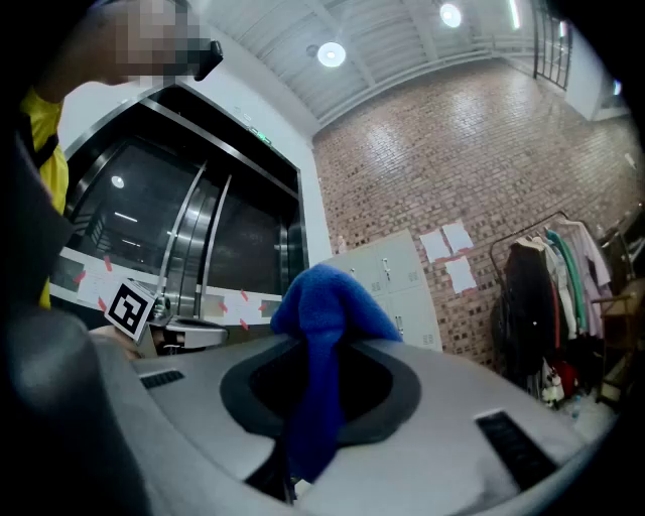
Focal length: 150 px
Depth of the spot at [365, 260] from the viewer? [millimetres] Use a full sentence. The spot at [365, 260] has a depth from the camera of 1260mm.
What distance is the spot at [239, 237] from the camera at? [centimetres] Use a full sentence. The spot at [239, 237] lies at roughly 118.2cm from the camera.
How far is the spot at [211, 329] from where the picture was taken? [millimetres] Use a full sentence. The spot at [211, 329] has a depth from the camera of 199mm.
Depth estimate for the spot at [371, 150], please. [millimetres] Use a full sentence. The spot at [371, 150] lies at roughly 2084mm from the camera.
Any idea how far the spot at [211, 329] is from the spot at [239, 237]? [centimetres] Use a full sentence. The spot at [211, 329] and the spot at [239, 237] are 114.7cm apart.
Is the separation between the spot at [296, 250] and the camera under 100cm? No.
